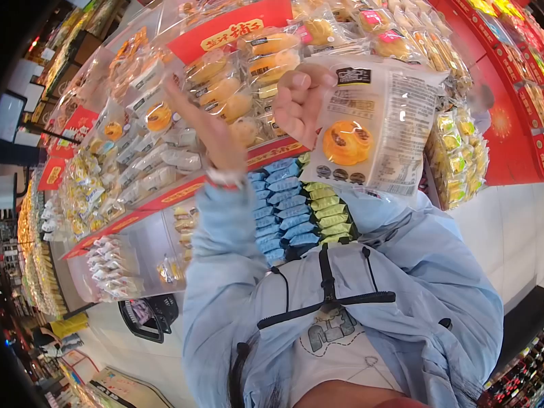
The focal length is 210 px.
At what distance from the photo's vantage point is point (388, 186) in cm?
15.4

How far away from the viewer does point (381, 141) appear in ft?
0.424

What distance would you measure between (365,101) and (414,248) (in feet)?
0.592

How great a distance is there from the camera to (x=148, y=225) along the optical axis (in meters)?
0.806

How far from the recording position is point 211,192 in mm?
289

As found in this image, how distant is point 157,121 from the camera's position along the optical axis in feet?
1.279

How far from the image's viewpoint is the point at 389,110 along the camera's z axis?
11.5 cm

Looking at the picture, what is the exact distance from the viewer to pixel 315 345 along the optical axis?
6.91 inches

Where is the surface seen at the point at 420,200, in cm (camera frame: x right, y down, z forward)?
(23.8, -0.8, 27.7)

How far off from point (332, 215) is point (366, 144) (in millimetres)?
419

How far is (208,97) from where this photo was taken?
1.418ft

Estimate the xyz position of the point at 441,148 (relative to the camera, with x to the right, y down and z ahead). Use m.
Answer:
(0.454, -0.161, 0.421)

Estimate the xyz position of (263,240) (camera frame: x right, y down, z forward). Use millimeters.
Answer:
(-24, 103, 583)

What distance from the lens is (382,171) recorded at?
0.474 ft
